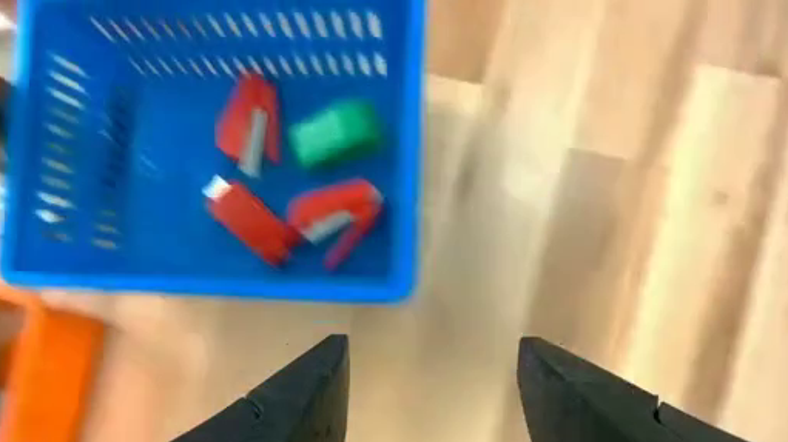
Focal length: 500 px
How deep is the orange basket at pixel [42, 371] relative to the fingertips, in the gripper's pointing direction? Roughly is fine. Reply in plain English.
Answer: About 73 millimetres, forward only.
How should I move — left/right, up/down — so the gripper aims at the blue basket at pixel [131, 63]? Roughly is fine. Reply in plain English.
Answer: 128 millimetres to the left and 72 millimetres up in the tool frame.
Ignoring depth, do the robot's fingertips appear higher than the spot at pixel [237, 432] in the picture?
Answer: Yes.
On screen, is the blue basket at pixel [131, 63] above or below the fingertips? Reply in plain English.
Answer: The blue basket at pixel [131, 63] appears above the fingertips in the picture.
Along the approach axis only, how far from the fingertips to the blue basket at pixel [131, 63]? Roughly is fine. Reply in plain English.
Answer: 147 millimetres from the fingertips.
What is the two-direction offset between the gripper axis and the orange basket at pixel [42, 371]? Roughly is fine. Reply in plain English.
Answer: The move is 147 millimetres to the left and 44 millimetres down.
